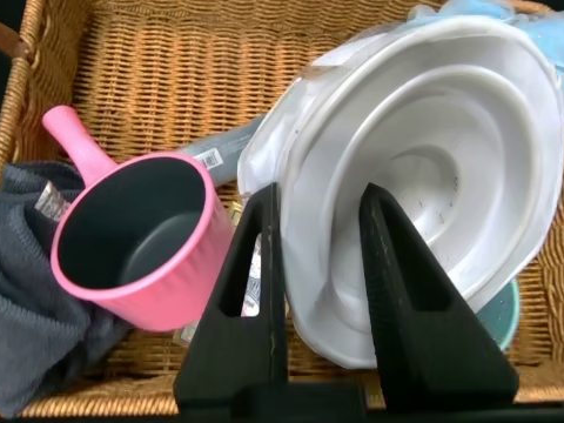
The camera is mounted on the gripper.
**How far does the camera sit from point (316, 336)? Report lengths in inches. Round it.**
approximately 4 inches

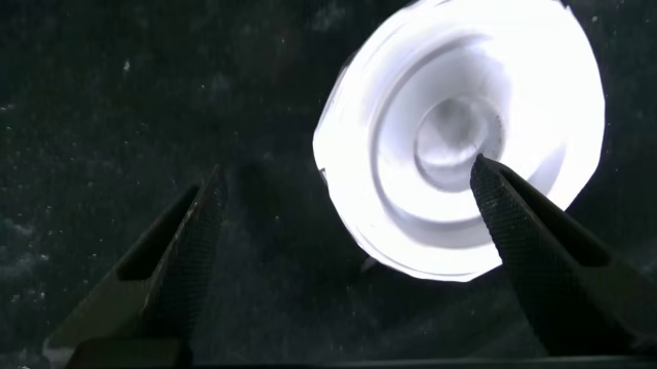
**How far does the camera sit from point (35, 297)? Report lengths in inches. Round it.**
approximately 6 inches

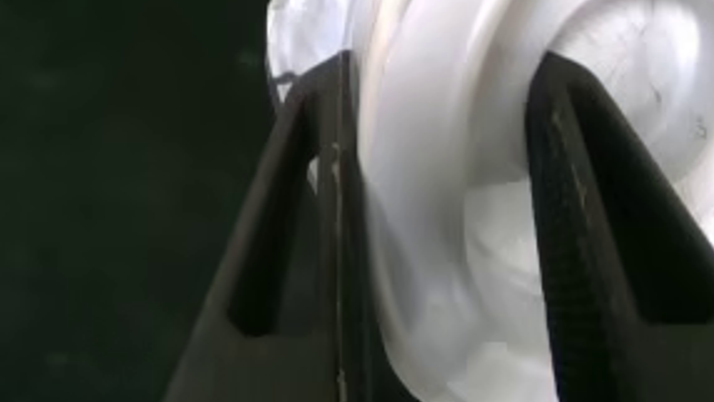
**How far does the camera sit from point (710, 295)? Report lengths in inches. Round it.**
approximately 3 inches

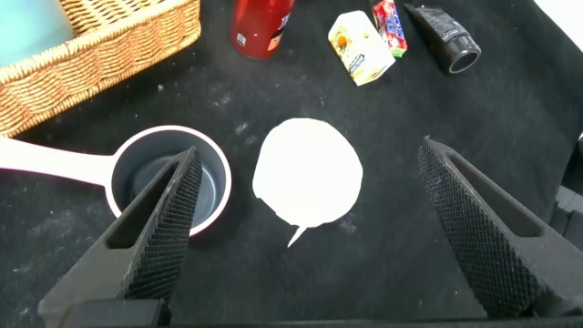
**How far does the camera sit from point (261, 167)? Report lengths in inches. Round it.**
approximately 11 inches

